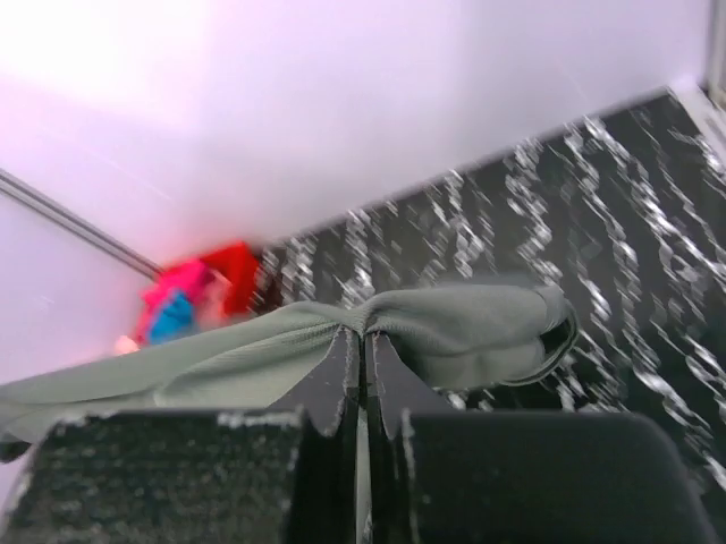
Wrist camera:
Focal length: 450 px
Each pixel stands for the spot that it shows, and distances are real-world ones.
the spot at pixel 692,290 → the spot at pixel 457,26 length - 47 cm.
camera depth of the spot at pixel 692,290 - 55 cm.
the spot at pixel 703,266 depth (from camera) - 55 cm.
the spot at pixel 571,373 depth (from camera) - 57 cm.
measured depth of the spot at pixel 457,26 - 63 cm.
